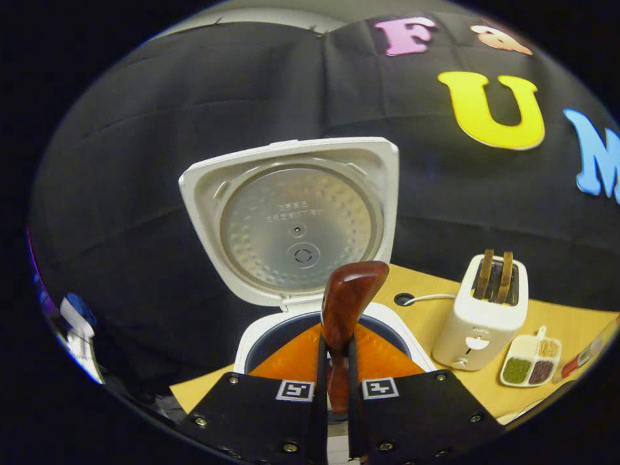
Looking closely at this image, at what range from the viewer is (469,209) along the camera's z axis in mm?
516

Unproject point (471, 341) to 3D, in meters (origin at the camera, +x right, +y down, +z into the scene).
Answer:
(0.219, 0.175, 0.184)

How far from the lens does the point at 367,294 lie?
9.0 cm

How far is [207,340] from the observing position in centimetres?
81.8

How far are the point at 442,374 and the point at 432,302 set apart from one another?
0.480 m

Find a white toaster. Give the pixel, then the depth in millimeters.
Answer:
(483, 320), 184 millimeters

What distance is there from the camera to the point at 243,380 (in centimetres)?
6.5

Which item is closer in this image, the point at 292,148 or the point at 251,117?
the point at 292,148

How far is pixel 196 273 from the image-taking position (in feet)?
2.559

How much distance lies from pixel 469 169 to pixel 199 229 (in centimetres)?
69.5

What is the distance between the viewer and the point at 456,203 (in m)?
0.542

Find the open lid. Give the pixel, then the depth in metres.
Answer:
(298,219), 0.235 metres

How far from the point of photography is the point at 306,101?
78.6cm

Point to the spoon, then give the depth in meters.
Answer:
(346,300), 0.091 meters

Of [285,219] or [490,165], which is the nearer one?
[285,219]

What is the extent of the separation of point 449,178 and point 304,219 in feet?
1.856

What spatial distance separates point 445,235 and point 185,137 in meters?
1.031

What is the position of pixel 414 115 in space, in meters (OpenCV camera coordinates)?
(0.333, -0.448, 0.525)

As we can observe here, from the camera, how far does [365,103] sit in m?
0.663

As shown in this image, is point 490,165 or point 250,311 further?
point 250,311

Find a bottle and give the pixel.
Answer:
[588, 354]
